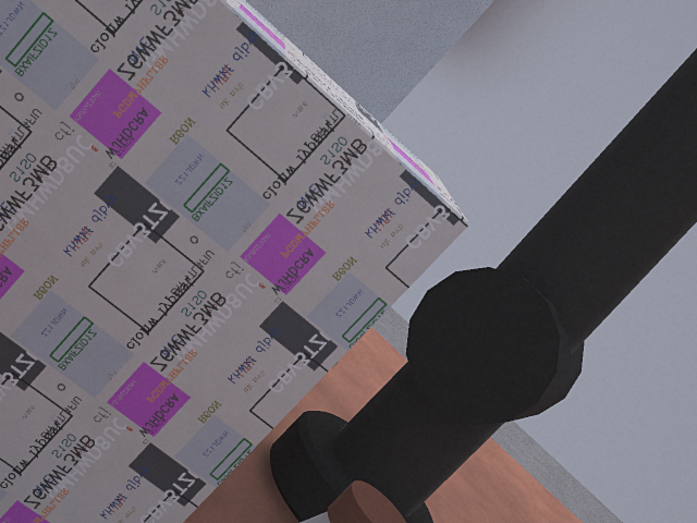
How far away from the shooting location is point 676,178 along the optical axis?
1.845 ft

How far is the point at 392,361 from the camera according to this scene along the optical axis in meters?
1.071

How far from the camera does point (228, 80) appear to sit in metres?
0.257

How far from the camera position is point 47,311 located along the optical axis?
27.3cm

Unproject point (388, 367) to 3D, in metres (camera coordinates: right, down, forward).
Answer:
(0.041, 0.111, 1.036)

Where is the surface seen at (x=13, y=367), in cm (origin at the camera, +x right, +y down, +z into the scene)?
(-9.3, 2.9, 27.7)

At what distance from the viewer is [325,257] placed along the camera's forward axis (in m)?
0.273

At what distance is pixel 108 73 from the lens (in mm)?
254

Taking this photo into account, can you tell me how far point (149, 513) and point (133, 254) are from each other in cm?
8.0

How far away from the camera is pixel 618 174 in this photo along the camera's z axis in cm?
57.3

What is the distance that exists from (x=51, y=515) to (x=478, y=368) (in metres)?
0.326

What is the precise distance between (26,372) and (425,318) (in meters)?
0.339

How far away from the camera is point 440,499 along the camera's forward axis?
0.825 metres

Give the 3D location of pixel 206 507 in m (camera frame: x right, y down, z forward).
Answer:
(-0.075, 0.130, 0.530)

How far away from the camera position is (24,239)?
10.48 inches

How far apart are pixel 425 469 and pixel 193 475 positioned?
1.095 ft
